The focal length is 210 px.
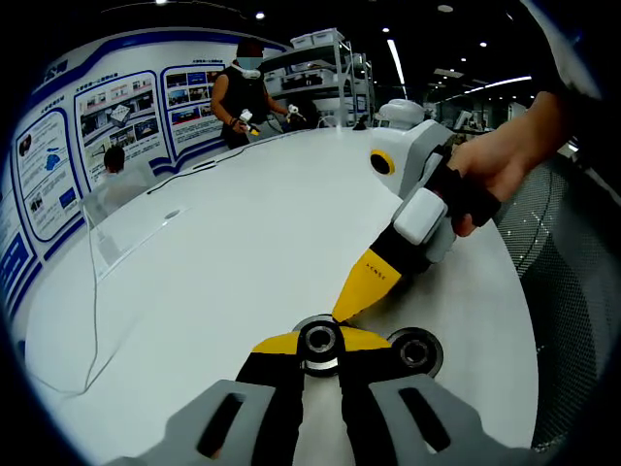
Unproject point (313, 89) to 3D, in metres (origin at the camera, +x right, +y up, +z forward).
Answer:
(-0.030, 1.755, 1.970)

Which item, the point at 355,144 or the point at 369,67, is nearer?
the point at 355,144

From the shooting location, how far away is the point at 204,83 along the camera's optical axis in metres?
1.668

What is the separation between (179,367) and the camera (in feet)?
0.376

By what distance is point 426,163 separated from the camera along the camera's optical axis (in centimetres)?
13.1

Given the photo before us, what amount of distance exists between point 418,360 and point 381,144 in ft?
0.553

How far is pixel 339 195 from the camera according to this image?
13.46 inches

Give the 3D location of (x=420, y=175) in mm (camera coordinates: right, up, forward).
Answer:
(87, 53, 150)

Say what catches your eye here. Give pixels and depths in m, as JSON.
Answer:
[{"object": "metal wheel", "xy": [320, 341], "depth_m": 0.122}]

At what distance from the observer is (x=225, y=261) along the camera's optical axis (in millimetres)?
225

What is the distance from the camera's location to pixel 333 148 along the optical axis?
2.345 feet

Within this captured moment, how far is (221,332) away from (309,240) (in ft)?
0.469

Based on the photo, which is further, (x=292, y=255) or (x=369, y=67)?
(x=369, y=67)

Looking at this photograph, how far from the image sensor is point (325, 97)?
2.919 meters

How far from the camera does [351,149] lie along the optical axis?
0.659 meters

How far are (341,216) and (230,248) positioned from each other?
156 millimetres

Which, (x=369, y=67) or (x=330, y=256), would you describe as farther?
(x=369, y=67)

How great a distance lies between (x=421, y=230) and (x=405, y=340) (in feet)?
0.228
